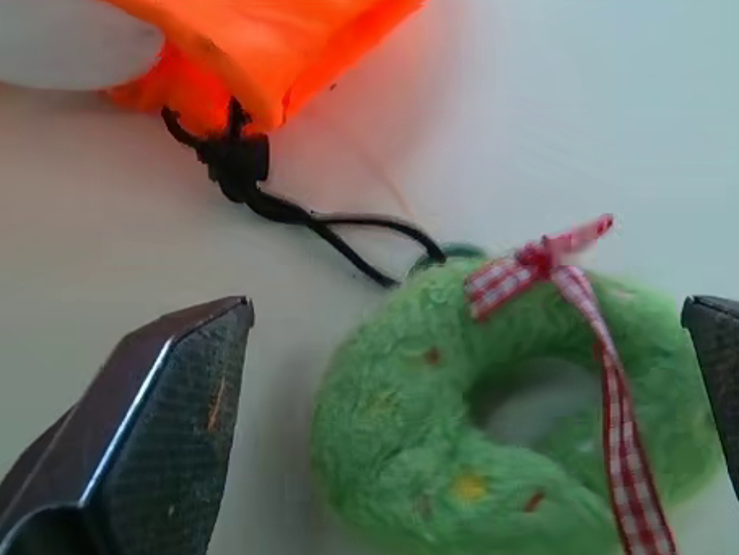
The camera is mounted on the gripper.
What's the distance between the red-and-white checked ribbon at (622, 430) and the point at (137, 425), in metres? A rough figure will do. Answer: Best guess: 0.07 metres.
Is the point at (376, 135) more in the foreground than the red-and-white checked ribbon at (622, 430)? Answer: No.
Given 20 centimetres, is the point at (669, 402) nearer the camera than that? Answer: Yes.
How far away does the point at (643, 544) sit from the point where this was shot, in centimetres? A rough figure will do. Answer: It's about 9 centimetres away.
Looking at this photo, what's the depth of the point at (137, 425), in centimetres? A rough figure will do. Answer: It's roughly 7 centimetres from the lens.
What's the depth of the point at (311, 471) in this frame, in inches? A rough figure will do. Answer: 4 inches from the camera.
